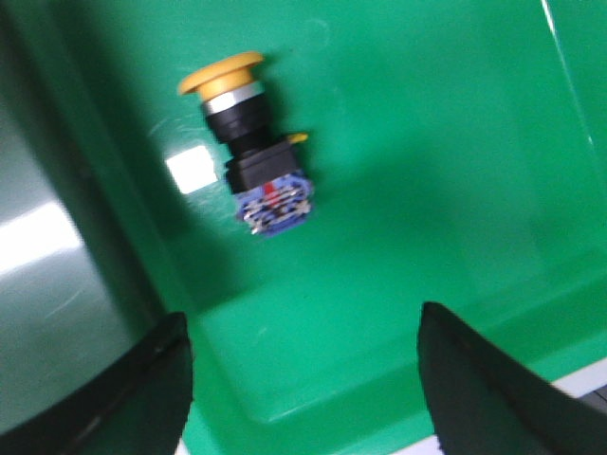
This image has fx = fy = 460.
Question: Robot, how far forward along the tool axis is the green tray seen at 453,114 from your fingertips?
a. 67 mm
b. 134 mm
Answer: b

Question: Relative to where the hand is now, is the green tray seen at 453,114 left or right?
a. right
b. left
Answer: a

